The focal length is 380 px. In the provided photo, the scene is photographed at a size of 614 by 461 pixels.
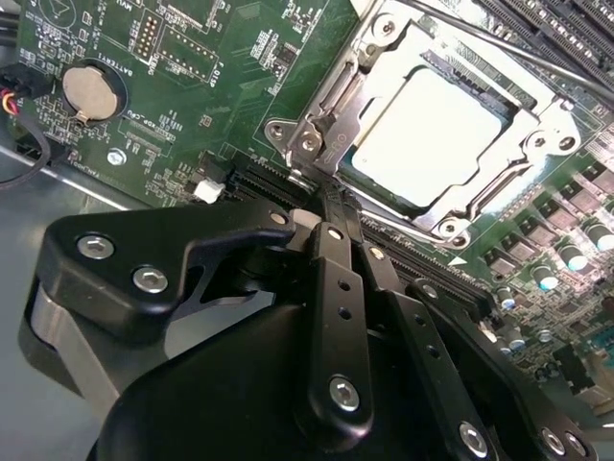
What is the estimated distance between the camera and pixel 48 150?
0.471 ft

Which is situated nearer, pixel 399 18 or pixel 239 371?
pixel 239 371

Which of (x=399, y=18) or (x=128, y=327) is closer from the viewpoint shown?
(x=128, y=327)

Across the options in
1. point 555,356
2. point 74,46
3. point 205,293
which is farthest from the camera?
point 555,356

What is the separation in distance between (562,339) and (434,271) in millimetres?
93

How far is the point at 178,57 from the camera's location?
0.135m

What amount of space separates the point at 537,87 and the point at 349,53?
66 mm

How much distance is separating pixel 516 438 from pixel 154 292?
3.12 inches

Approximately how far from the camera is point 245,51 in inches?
5.19

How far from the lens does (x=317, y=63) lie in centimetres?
13.2

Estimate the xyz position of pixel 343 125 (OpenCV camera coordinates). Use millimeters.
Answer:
(14, -37, 137)

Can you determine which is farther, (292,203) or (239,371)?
(292,203)

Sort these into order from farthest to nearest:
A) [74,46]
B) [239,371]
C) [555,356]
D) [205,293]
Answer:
1. [555,356]
2. [74,46]
3. [205,293]
4. [239,371]

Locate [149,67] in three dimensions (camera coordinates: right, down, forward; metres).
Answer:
(-0.057, -0.059, 0.137)

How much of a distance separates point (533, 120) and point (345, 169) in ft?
0.222

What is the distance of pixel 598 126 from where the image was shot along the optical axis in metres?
0.137

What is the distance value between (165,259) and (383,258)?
0.239 feet

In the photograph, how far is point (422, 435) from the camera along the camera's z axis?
67 millimetres

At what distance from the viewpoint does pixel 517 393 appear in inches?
3.39

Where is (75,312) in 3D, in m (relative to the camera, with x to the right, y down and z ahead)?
(-0.042, 0.015, 0.068)

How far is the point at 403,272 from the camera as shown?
0.589 ft

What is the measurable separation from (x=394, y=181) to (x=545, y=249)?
0.269 ft

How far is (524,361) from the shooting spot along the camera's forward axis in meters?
0.217
